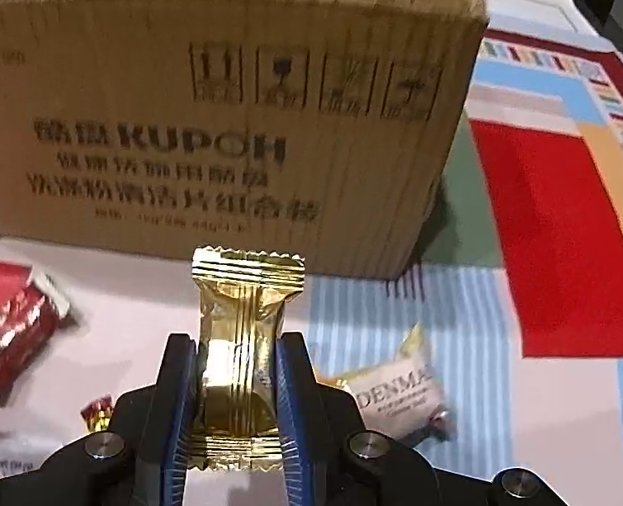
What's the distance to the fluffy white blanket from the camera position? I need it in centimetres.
I don't see any fluffy white blanket in this image.
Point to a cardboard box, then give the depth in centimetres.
(192, 104), 16.7 cm
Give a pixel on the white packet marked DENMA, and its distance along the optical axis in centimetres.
(395, 390), 19.3 cm
